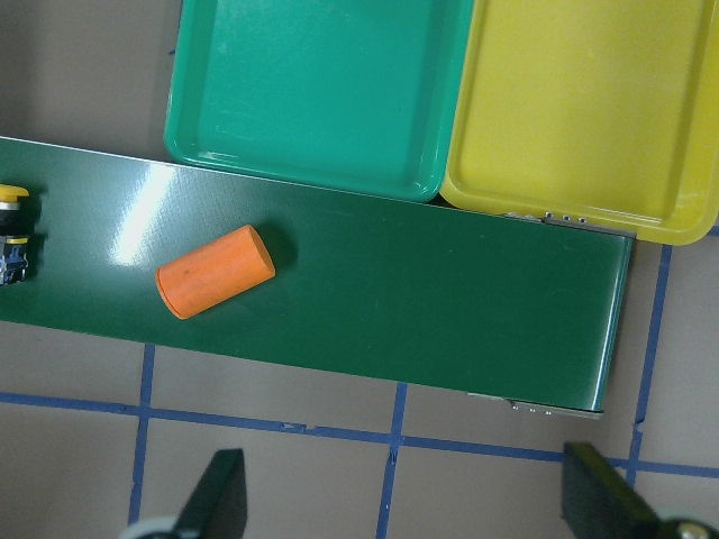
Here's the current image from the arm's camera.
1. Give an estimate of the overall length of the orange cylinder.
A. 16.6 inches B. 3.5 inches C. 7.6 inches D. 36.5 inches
B
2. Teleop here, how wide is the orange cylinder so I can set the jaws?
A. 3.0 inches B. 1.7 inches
B
